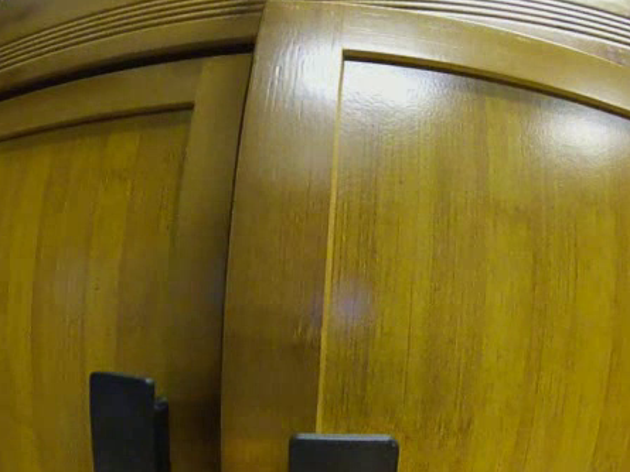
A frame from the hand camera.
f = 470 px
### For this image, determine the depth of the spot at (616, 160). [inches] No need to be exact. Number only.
7

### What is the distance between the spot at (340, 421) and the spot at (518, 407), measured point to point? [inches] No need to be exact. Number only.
3

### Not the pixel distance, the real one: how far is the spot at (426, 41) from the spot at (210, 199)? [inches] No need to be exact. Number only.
5

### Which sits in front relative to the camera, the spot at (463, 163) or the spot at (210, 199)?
spot at (463, 163)

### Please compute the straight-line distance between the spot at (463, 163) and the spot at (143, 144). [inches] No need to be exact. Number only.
6

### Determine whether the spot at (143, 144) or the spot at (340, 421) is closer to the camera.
spot at (340, 421)

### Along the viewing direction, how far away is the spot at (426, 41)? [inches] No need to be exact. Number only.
7

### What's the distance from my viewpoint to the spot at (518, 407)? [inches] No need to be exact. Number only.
6

